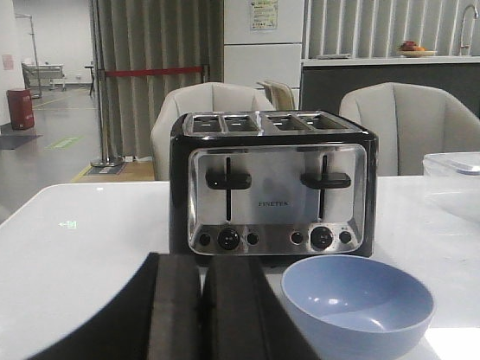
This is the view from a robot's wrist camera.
Question: need width of the toaster at <271, 185>
No need to be exact.
Answer: 0.25 m

Question: Distance of the blue bowl at <357, 307> relative to the toaster at <271, 185>? No need to be exact.
Answer: 0.17 m

